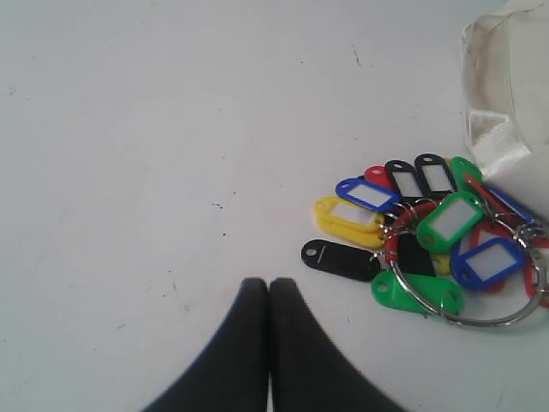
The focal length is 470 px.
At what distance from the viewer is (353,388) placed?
7.3 cm

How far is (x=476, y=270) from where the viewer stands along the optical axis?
0.272 m

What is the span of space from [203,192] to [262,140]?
72 mm

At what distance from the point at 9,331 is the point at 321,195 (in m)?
0.204

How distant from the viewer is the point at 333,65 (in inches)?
17.75

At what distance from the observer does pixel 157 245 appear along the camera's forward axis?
29.9 centimetres

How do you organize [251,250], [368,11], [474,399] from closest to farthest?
1. [474,399]
2. [251,250]
3. [368,11]

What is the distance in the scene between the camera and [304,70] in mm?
446

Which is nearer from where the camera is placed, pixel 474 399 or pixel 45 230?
pixel 474 399

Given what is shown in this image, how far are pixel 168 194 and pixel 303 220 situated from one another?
0.097 meters

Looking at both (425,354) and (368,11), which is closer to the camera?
(425,354)

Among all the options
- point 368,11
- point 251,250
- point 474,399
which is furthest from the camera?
point 368,11

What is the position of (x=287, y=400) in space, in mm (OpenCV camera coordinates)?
(2, 28, 70)

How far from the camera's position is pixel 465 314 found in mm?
262

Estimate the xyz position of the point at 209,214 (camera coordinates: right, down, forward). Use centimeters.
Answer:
(-4.3, 0.6, 31.7)

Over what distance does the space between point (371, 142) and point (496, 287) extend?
0.142 m

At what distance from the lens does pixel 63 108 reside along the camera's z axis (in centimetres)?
41.3

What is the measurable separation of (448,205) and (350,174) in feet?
0.237

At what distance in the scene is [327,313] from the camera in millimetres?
264

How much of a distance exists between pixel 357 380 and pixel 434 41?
467 mm

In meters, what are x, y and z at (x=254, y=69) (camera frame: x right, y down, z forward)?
(-0.019, -0.131, 0.451)

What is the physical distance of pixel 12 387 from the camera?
239 millimetres

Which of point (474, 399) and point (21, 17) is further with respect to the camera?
point (21, 17)
